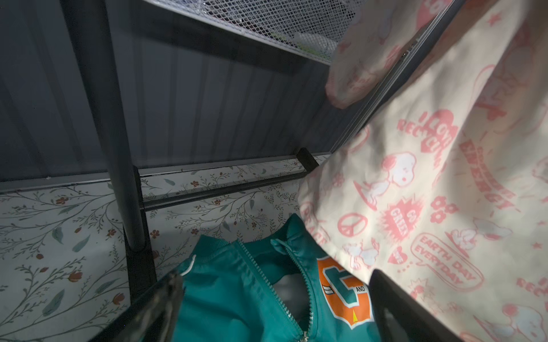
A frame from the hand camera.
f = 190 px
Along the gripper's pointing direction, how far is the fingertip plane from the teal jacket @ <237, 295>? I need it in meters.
0.070 m
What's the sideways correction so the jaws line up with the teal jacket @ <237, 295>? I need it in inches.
1.6 in to the left
